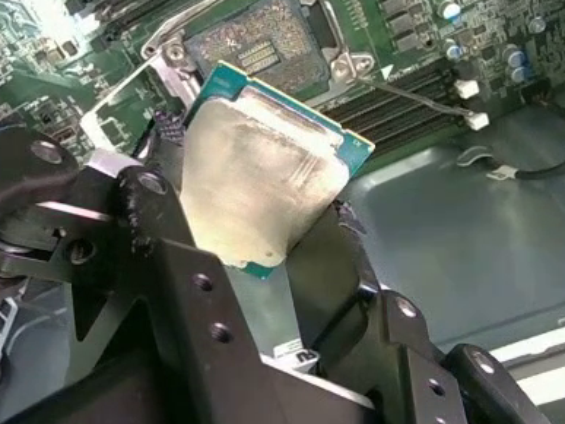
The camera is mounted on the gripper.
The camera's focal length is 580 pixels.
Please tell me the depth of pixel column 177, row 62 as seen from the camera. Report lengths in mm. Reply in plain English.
287 millimetres from the camera.
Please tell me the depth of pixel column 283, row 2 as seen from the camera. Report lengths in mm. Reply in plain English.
280 millimetres from the camera.
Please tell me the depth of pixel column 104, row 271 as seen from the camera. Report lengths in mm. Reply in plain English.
107 millimetres from the camera.
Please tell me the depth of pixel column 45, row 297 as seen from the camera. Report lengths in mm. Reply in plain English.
378 millimetres from the camera.
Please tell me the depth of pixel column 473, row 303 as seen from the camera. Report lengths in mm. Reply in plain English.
247 millimetres from the camera.
